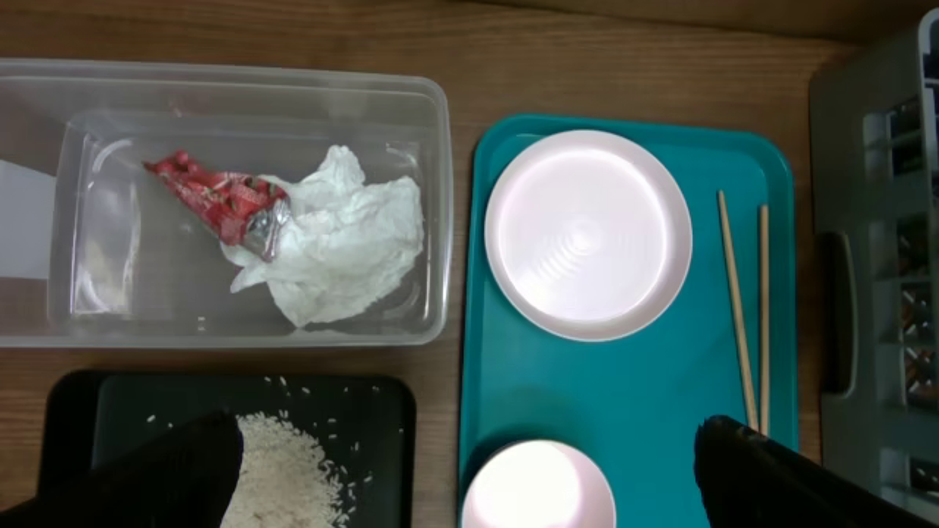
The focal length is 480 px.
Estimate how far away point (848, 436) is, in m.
0.417
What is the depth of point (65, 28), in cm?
41.5
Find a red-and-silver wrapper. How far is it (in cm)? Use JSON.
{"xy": [239, 204], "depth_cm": 35.5}
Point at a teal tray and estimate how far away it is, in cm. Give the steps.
Position in the image: (618, 398)
Edges: (465, 315), (796, 330)
Size in pixels = sqrt((796 - 465)^2 + (330 - 315)^2) = 331 px
True size ≈ 30.9 cm
Depth = focal length * true size / size in pixels = 480 * 30.9 / 331 = 44.8 cm
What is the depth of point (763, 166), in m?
0.458
